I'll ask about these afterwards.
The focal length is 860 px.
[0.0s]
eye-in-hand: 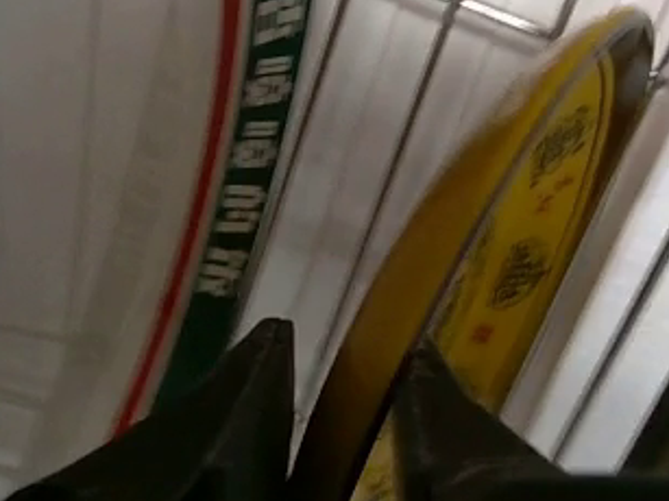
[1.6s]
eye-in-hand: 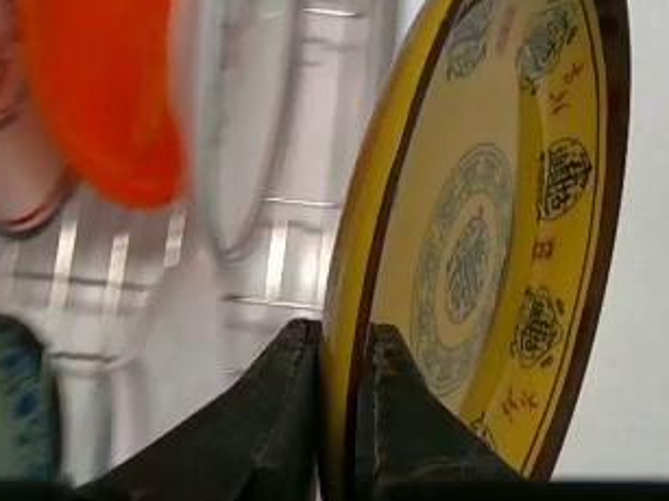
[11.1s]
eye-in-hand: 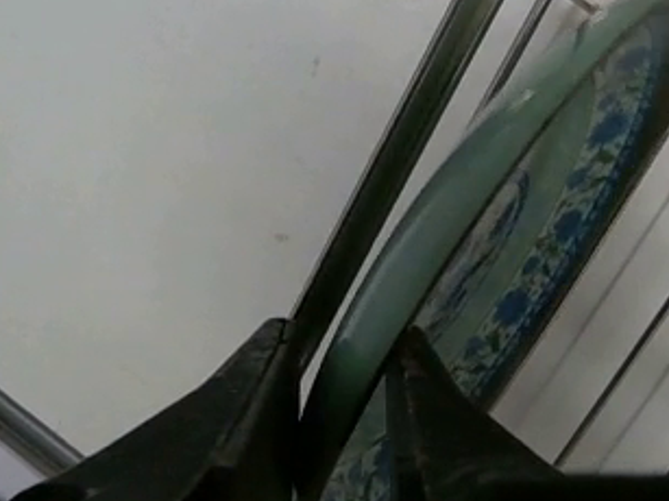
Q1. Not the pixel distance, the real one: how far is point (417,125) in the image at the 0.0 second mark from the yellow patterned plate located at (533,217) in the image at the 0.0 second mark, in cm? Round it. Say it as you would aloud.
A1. Five centimetres

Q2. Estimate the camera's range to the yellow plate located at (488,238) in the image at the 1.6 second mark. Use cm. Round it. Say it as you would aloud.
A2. Twenty-one centimetres

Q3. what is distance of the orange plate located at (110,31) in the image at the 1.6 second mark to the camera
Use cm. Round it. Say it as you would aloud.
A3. Thirty-eight centimetres

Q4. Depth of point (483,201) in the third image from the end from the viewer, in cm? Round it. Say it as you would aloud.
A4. Thirteen centimetres

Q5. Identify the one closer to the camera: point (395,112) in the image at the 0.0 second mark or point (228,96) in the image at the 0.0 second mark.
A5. Point (228,96) in the image at the 0.0 second mark

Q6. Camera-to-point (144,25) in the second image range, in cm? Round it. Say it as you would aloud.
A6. Thirty-nine centimetres

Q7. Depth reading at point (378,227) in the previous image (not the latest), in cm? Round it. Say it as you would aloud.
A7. Twelve centimetres

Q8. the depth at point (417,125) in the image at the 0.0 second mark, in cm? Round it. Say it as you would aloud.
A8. Twenty-six centimetres

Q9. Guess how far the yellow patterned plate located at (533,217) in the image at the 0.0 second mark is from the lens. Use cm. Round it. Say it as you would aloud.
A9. Twenty-two centimetres

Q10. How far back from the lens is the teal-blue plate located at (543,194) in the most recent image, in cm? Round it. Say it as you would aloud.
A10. Twenty-one centimetres

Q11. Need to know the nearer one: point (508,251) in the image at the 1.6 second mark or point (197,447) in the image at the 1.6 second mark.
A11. Point (197,447) in the image at the 1.6 second mark

